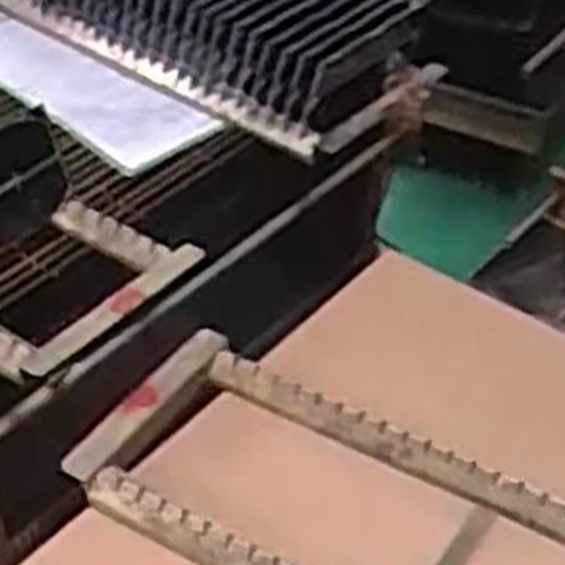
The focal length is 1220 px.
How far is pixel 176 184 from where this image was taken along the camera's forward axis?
113.7cm

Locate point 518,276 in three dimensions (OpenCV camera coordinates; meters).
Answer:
(0.442, -0.012, 2.274)

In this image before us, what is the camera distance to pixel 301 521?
2.923 feet

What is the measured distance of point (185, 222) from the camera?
117.4cm

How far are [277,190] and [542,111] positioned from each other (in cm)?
123.7

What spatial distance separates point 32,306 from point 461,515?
0.399 metres

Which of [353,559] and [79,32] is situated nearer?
[353,559]

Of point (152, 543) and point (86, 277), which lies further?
point (86, 277)

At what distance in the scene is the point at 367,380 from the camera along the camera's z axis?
105.7cm

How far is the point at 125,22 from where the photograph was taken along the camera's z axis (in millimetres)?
1159

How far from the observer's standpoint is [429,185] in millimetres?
2359

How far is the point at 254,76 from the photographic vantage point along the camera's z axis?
3.710 ft

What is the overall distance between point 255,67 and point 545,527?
0.504 m

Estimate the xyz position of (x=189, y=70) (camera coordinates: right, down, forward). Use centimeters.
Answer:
(-8.6, -19.5, 116.7)

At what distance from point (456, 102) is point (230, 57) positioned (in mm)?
1163

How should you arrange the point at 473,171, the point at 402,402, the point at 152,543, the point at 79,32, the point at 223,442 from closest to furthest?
the point at 152,543, the point at 223,442, the point at 402,402, the point at 79,32, the point at 473,171

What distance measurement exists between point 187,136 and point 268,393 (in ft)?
0.938

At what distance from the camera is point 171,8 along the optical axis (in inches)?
45.18

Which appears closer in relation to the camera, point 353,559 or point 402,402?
point 353,559

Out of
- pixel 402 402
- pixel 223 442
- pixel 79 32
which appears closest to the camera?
pixel 223 442

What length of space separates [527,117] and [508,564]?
5.099 feet

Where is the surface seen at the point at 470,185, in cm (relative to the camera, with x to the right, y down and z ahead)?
(37.0, -18.8, 240.5)

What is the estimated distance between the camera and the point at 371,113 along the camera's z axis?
1.125m
